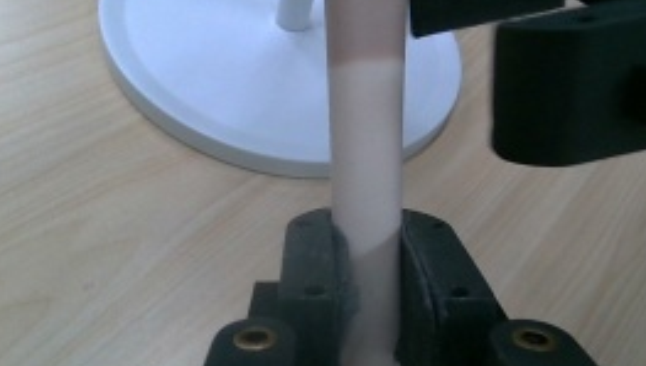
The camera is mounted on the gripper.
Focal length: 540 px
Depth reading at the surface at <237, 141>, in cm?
25.2
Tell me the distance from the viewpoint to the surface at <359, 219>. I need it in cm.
8.3
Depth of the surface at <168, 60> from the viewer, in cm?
27.3
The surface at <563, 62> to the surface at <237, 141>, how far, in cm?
18.9
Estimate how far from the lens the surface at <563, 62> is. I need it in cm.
7.8
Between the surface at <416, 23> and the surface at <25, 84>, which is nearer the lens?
surface at <416, 23>
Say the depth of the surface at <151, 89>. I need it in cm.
25.8
